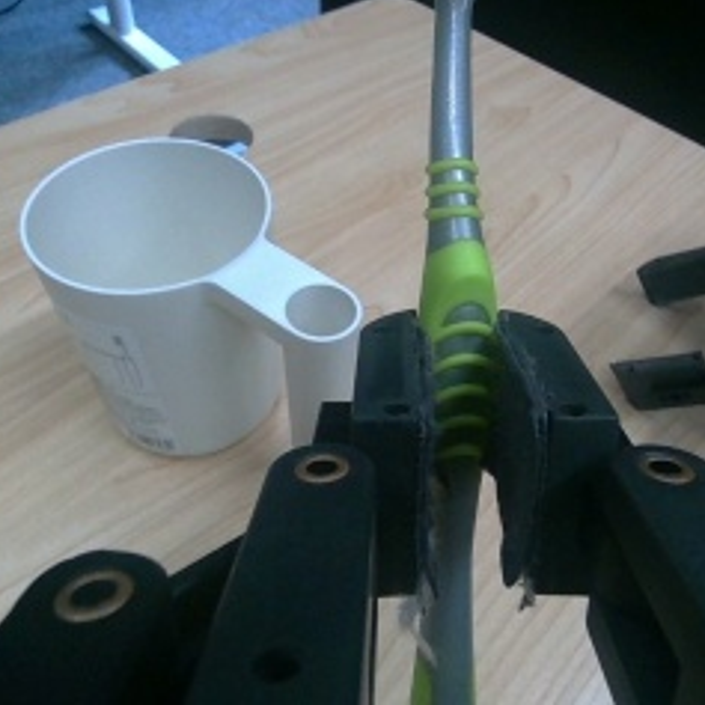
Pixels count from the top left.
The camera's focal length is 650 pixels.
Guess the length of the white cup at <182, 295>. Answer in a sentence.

The object referred to as the white cup at <182, 295> is roughly 4.4 in long.

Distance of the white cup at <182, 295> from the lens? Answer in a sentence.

The white cup at <182, 295> sits 7.2 in from the camera.

